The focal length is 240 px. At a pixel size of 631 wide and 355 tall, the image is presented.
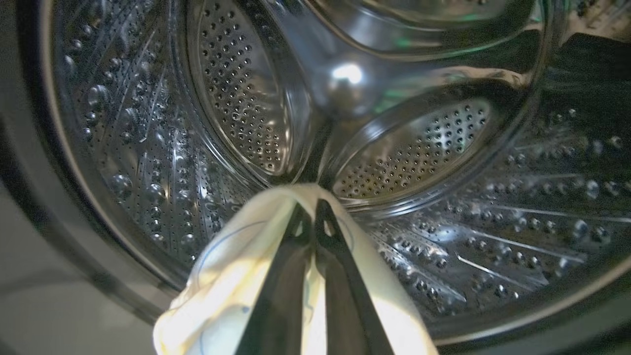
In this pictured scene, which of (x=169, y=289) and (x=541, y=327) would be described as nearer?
(x=541, y=327)

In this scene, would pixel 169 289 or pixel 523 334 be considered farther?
pixel 169 289

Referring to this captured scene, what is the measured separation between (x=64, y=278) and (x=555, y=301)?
0.285 metres

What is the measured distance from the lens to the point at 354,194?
0.420m

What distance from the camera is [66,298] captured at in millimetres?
121

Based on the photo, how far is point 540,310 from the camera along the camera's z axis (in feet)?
0.461

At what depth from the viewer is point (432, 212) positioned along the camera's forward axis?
0.348 meters

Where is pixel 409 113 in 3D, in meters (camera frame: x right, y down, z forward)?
(0.138, -0.086, 0.349)

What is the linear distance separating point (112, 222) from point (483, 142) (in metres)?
0.405

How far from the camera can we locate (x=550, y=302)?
0.138 meters

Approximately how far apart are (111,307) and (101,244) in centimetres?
4.0

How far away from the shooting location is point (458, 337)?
0.549 feet

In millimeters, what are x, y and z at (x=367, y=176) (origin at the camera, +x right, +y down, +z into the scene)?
(86, 9, 404)

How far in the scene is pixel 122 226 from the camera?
0.171 metres

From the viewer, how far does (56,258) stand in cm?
12.1
